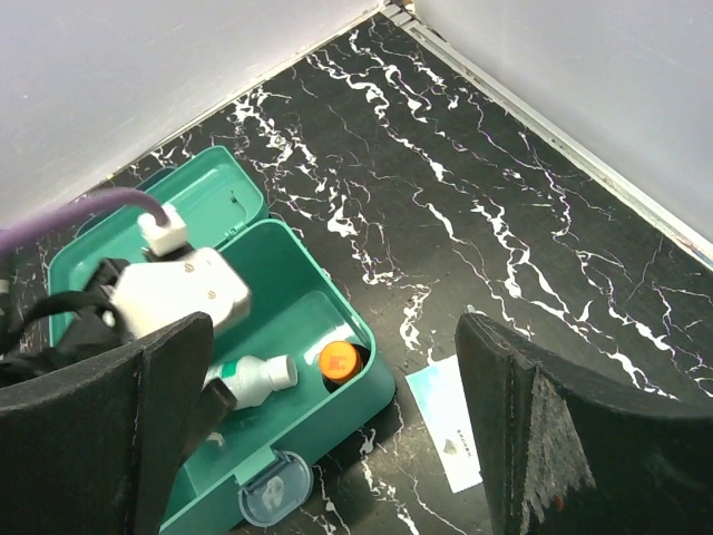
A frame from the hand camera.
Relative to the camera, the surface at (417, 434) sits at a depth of 37.3 centimetres.
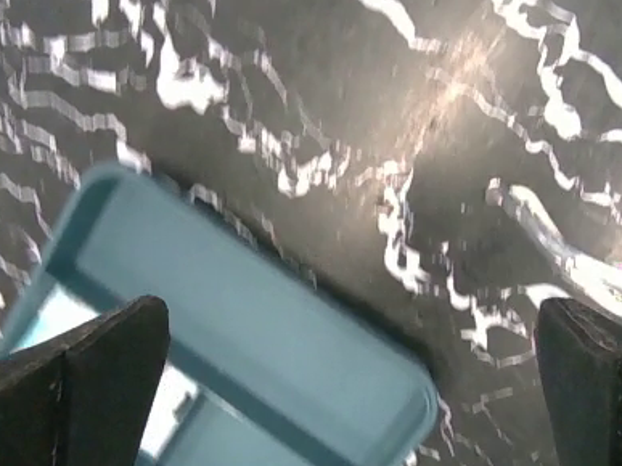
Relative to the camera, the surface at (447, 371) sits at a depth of 32.6 centimetres.
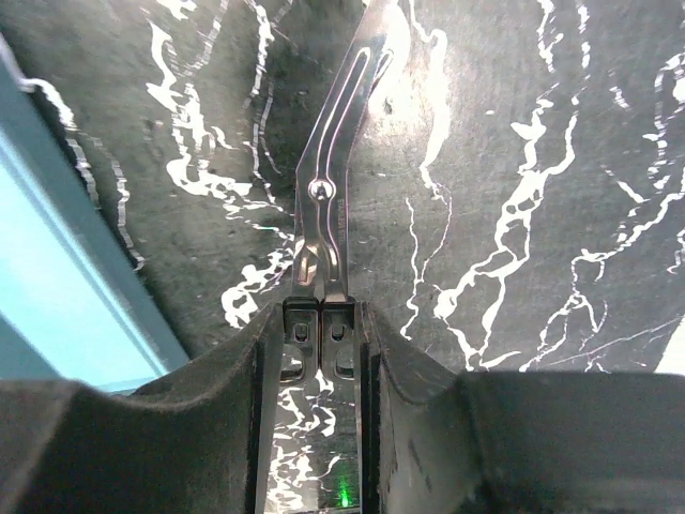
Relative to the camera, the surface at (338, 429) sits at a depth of 29.2 centimetres.
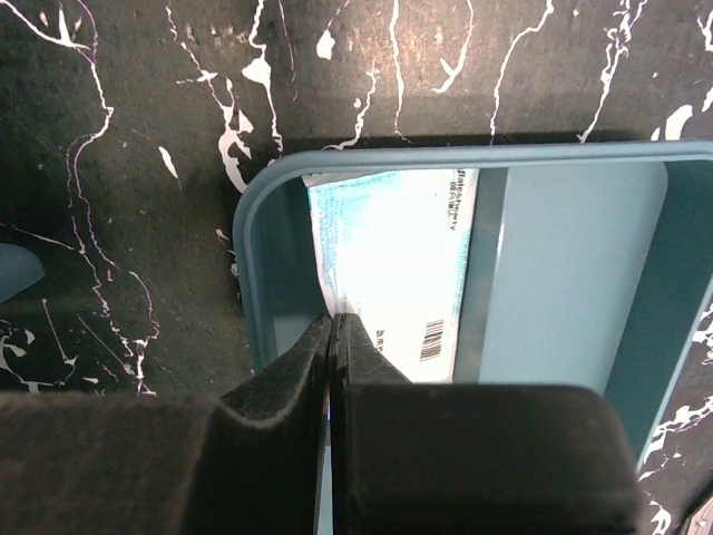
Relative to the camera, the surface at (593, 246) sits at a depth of 16.9 centimetres.
